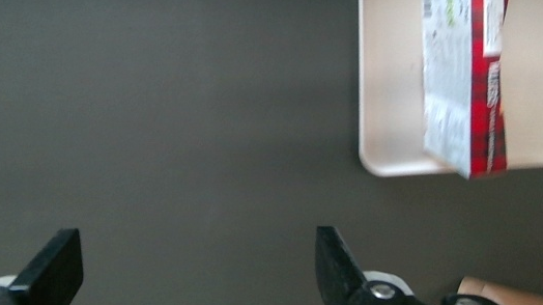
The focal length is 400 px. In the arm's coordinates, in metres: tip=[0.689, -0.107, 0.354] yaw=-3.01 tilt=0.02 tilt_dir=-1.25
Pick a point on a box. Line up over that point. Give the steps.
Box: pixel (466, 71)
Where the gripper would land: (214, 100)
Offset right in the picture ≈ 0.266 m
Offset up in the picture ≈ 0.041 m
Picture right, in the arm's axes = (cos(yaw), sin(yaw)) = (cos(-3.01), sin(-3.01)) = (-0.991, -0.131)
Picture up, in the arm's axes = (-sin(yaw), cos(yaw)) = (0.131, -0.991)
Move = offset right · picture right + offset up · picture up = 0.266 · (-0.991, -0.131) + 0.041 · (0.131, -0.991) = (-0.258, -0.075) m
Goal = tip + move = (0.689, -0.107) + (-0.258, -0.075) = (0.431, -0.182) m
Distance to move = √((-0.258)² + (-0.075)²) = 0.269 m
Lined up to begin with (within 0.02 m)? 0.269 ≥ 0.02, so no
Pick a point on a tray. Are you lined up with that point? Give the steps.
Tray: pixel (387, 64)
Where the gripper would land: (214, 100)
Offset right in the picture ≈ 0.219 m
Offset up in the picture ≈ 0.044 m
Picture right, in the arm's axes = (cos(yaw), sin(yaw)) = (cos(-3.01), sin(-3.01)) = (-0.991, -0.131)
Picture up, in the arm's axes = (-sin(yaw), cos(yaw)) = (0.131, -0.991)
Move = offset right · picture right + offset up · picture up = 0.219 · (-0.991, -0.131) + 0.044 · (0.131, -0.991) = (-0.211, -0.072) m
Goal = tip + move = (0.689, -0.107) + (-0.211, -0.072) = (0.478, -0.179) m
Distance to move = √((-0.211)² + (-0.072)²) = 0.223 m
Lined up (within 0.02 m)? 0.223 ≥ 0.02, so no
